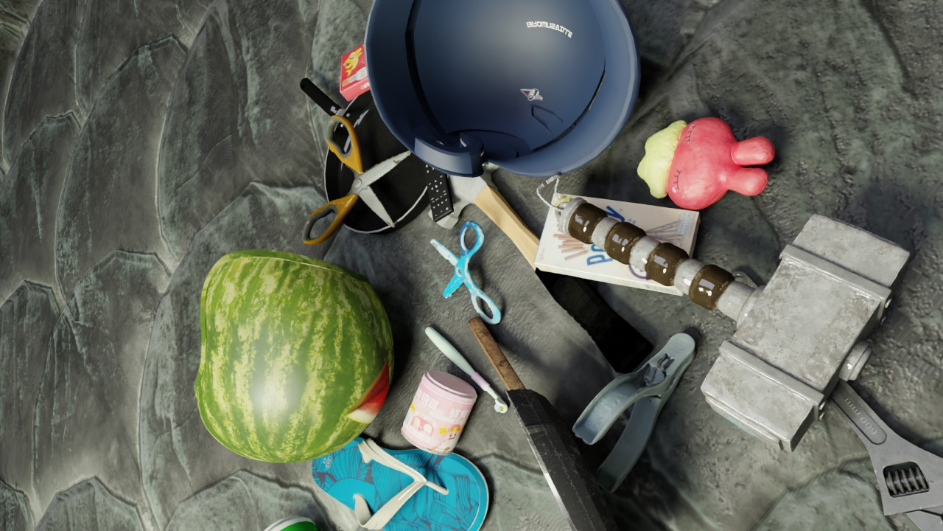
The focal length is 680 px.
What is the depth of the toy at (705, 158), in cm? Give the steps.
Edge pixels: (639, 162), (771, 161)
Real size across the line of sight ≈ 12.7 cm
Size in the image = √((771 - 639)² + (162 - 161)²) = 132 px
Depth = focal length · real size / size in the image = 680 · 12.7 / 132 = 65.4 cm
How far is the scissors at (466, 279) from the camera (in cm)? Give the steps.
Edge pixels: (466, 221), (490, 324)
Real size across the line of sight ≈ 12.4 cm
Size in the image = √((490 - 466)² + (324 - 221)²) = 106 px
Depth = focal length · real size / size in the image = 680 · 12.4 / 106 = 79.5 cm
